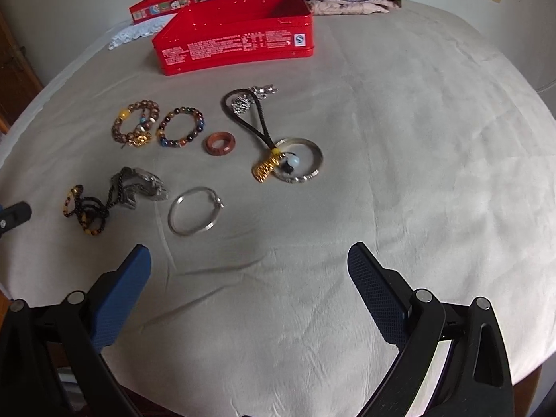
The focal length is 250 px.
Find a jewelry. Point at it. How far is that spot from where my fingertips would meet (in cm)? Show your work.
Where the fingertips would meet: at (250, 242), depth ~ 12.9 cm
Jewelry: at (190, 111), depth ~ 28.4 cm
Forward = object depth - fingertip depth = 28.4 - 12.9 = 15.5 cm
Right of the fingertips ~ -7.2 cm
Down from the fingertips ~ -11.4 cm
Straight-line distance = sqrt(forward**2 + right**2 + down**2) = sqrt(15.5**2 + (-7.2)**2 + (-11.4)**2) = 20.5 cm
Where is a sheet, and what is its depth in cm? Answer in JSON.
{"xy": [444, 168], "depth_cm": 18.4}
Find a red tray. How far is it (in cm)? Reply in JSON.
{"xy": [268, 24], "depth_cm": 29.4}
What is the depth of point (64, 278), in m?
0.180
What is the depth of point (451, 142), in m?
0.199
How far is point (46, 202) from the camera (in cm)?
24.7
